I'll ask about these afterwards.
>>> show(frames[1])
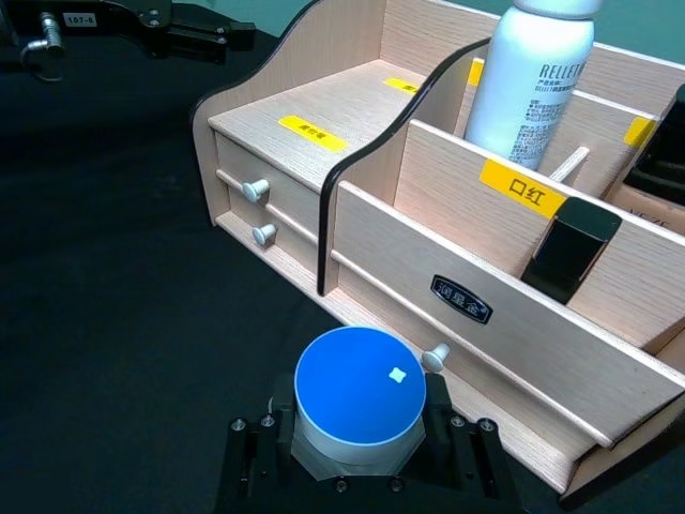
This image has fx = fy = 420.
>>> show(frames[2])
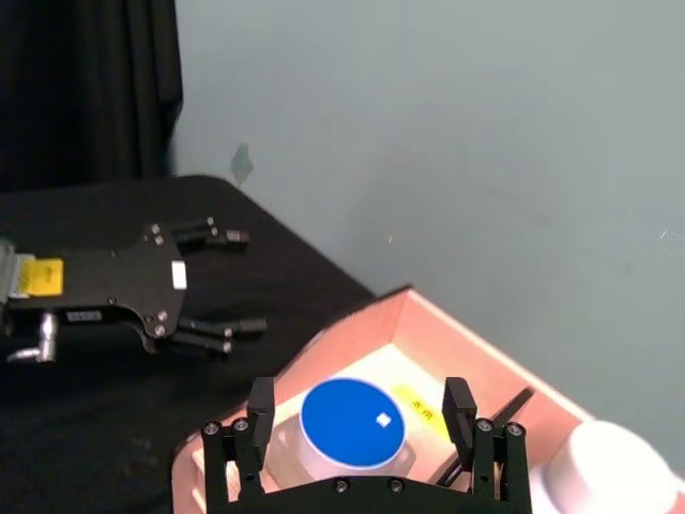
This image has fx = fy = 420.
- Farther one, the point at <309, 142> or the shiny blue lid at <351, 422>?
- the point at <309, 142>
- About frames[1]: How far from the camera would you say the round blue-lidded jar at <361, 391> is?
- 14.9 cm
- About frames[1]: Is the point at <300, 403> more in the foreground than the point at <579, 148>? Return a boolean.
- true
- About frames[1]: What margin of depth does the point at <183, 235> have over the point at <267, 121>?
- 4.1 cm
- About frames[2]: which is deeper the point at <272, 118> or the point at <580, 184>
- the point at <272, 118>
